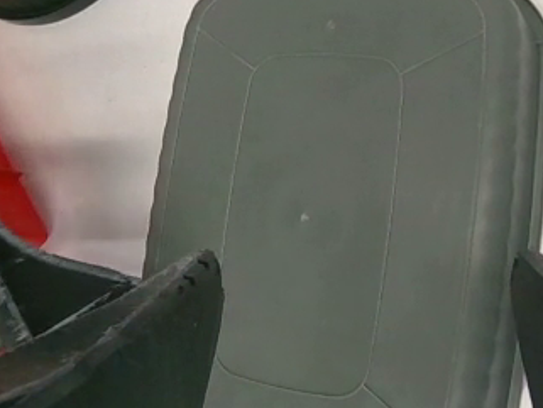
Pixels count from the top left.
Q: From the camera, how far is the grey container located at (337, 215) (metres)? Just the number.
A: 0.381
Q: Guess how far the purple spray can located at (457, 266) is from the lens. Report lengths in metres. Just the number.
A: Not in view.
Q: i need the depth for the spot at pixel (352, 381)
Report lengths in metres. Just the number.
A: 0.367
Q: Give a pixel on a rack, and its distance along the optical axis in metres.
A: Not found.
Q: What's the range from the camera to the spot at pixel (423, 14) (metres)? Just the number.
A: 0.369
